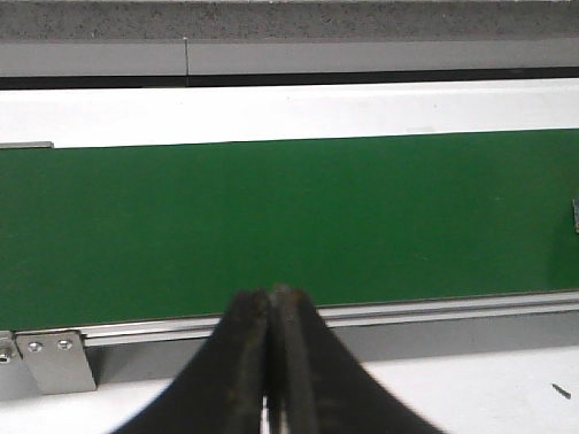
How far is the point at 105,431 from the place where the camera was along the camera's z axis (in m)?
0.34

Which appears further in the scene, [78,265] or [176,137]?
[176,137]

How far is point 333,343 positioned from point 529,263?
0.31m

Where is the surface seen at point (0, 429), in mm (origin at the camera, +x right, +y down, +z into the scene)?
(-171, 126, 333)

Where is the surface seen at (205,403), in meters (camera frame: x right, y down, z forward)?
(-0.011, 0.024, 0.073)

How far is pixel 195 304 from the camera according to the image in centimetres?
32.3

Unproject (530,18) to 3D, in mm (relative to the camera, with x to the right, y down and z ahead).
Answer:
(237, -196, 563)

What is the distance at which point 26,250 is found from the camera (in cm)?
33.9

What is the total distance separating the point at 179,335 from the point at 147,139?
0.809ft

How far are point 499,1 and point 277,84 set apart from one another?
8.99 inches

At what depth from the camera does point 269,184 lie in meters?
0.39

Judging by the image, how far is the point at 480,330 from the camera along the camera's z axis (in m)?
0.41

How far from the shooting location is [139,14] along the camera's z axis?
50.4 cm

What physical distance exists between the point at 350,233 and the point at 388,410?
299 millimetres

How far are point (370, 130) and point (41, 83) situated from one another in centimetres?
33.1

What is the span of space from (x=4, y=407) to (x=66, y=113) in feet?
0.95

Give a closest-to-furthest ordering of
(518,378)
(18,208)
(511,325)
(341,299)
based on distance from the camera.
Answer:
1. (341,299)
2. (18,208)
3. (518,378)
4. (511,325)

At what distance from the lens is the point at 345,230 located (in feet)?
1.22

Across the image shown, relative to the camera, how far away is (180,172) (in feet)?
1.29

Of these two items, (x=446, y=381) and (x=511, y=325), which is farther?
(x=511, y=325)

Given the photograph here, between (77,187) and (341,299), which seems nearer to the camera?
(341,299)

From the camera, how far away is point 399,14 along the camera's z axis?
1.775 feet

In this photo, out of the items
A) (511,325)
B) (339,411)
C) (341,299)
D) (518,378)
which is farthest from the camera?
(511,325)
